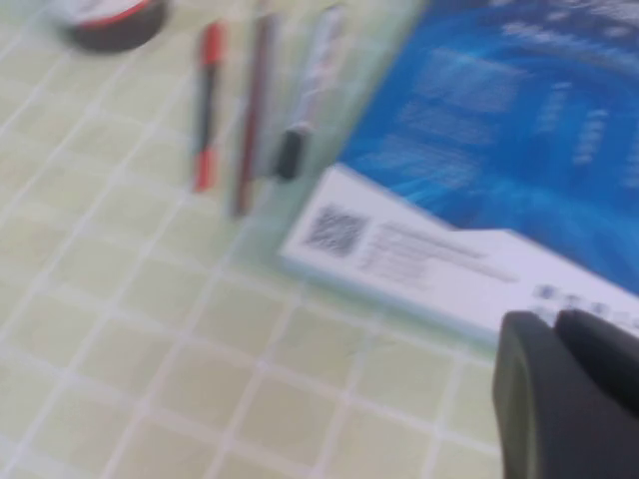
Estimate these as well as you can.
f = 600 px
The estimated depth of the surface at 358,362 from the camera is 312 mm.
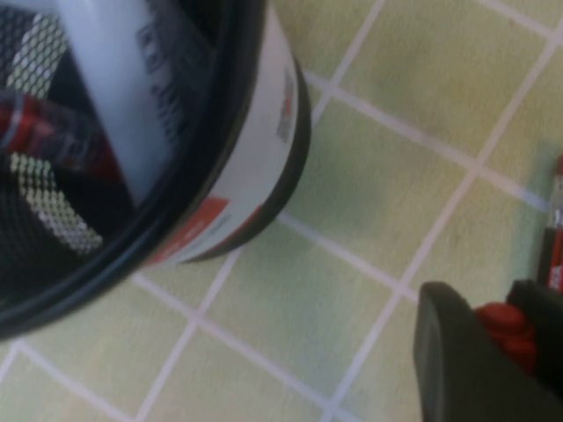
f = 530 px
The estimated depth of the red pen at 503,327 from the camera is 89 mm.
